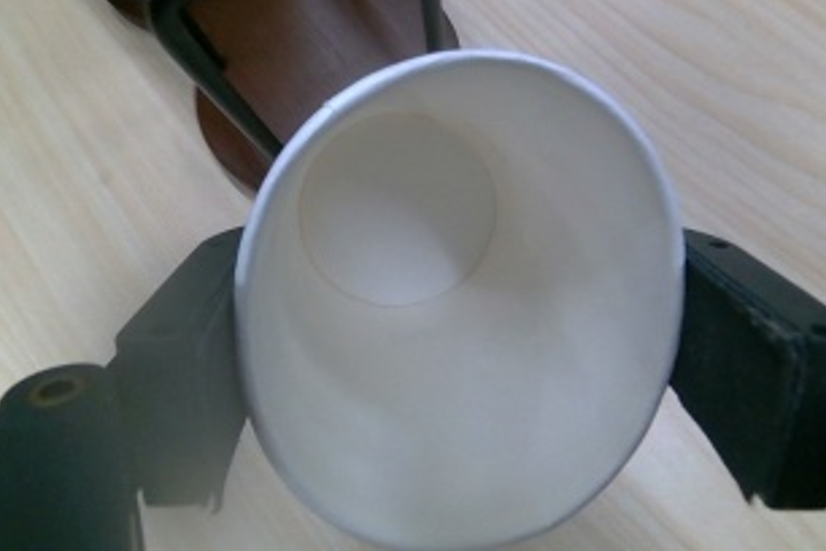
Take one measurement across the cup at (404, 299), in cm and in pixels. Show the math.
True size ≈ 6.3 cm
Edges: (236, 299), (681, 299)
Apparent size = 681 − 236 = 445 px
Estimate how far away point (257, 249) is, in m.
0.08
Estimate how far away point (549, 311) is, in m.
0.12
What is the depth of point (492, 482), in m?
0.09
